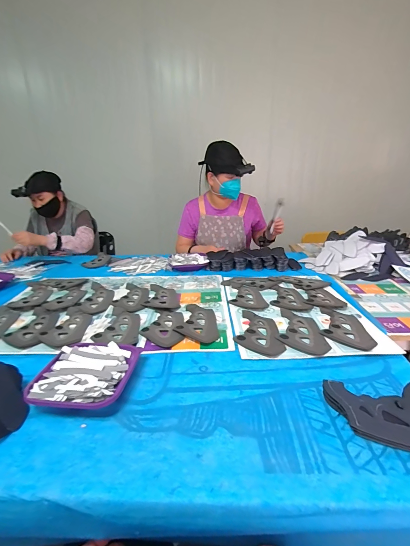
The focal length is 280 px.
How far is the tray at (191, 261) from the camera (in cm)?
124.0
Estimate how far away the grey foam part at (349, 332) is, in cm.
74.5
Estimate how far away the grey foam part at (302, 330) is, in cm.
75.2
